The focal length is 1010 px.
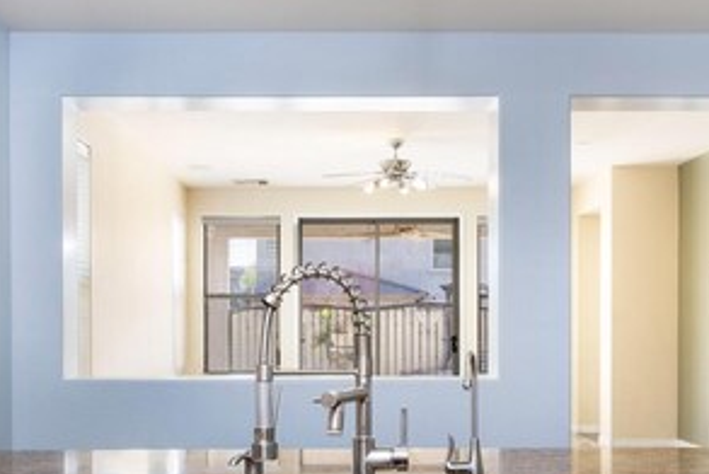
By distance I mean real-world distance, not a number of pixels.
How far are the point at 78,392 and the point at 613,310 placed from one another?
5.56m

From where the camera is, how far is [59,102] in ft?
15.3

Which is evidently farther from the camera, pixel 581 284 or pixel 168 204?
pixel 581 284

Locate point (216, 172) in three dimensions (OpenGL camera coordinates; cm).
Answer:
(-123, 56, -903)

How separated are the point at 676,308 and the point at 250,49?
18.3ft

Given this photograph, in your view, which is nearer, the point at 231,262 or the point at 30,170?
the point at 30,170

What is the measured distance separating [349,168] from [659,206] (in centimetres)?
276

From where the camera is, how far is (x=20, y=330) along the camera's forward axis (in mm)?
4585

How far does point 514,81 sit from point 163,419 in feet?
7.36

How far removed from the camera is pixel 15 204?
4619 mm

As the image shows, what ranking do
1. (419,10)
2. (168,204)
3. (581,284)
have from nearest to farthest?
(419,10), (168,204), (581,284)

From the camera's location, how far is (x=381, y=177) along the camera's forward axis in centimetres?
808

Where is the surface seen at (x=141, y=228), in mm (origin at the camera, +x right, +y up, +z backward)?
(-1596, 57, -7560)

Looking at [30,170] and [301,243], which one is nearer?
[30,170]

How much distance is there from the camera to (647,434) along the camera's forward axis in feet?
28.8

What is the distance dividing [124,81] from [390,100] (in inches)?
48.0

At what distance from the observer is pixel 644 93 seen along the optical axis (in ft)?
15.4

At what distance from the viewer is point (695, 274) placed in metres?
8.55

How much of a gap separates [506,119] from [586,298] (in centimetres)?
625

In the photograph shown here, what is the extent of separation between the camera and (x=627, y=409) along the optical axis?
882 centimetres

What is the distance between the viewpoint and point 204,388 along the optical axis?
15.2ft

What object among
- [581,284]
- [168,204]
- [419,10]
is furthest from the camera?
[581,284]

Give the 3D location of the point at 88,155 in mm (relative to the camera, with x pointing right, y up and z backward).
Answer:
(-1545, 463, -5892)
